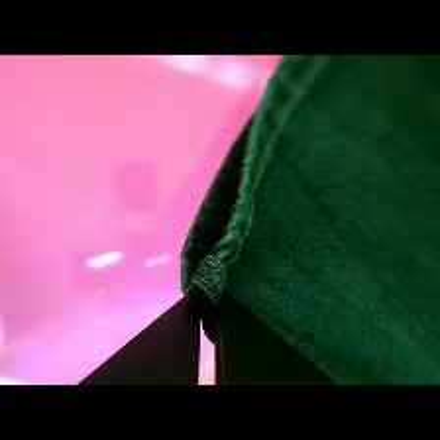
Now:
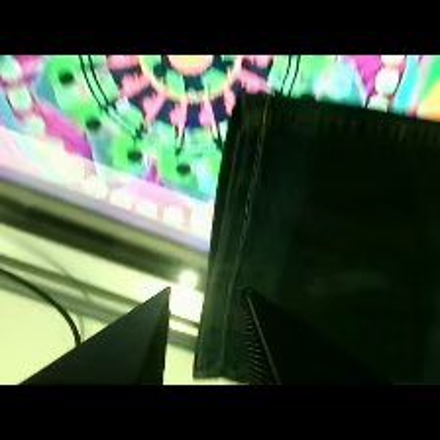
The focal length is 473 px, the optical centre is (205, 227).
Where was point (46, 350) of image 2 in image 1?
out of view
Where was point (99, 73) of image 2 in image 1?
out of view
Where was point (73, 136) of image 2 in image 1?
out of view
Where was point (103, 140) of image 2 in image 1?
out of view
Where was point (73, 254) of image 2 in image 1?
out of view
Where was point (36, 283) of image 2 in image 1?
out of view
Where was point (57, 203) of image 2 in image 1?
out of view
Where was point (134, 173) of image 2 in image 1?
out of view
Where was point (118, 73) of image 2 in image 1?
out of view
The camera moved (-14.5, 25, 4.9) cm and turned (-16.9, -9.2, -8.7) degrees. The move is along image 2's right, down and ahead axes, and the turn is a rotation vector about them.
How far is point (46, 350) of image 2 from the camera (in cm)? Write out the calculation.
Match in image 1: out of view, so can't triangulate
Depth by eye ≈ 41.3 cm
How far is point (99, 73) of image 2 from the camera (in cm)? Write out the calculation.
Match in image 1: out of view, so can't triangulate
Depth by eye ≈ 33.3 cm
